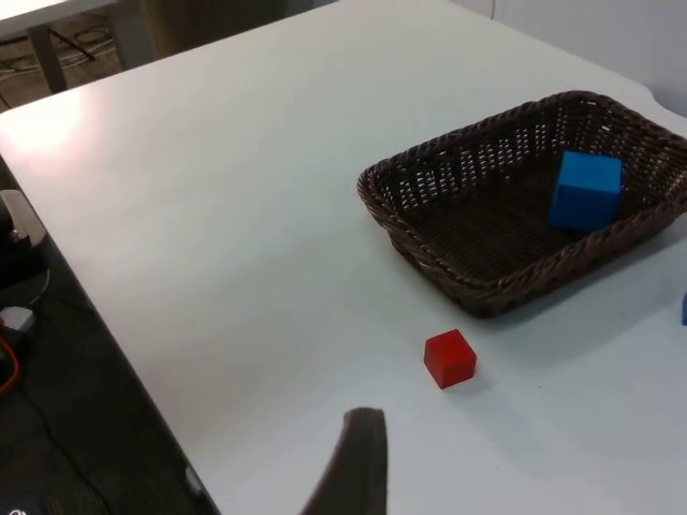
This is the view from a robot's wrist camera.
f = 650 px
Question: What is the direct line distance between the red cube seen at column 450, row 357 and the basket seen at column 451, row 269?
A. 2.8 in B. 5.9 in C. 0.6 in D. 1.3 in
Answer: A

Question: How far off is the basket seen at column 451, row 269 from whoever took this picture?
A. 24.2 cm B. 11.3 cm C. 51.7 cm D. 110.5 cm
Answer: C

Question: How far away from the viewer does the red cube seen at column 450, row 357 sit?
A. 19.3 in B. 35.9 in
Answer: A

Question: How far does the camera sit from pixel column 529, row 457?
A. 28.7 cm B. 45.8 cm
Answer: B

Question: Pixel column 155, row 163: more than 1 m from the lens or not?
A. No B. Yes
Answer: A

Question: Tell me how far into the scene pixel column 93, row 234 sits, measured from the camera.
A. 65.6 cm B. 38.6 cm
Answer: A

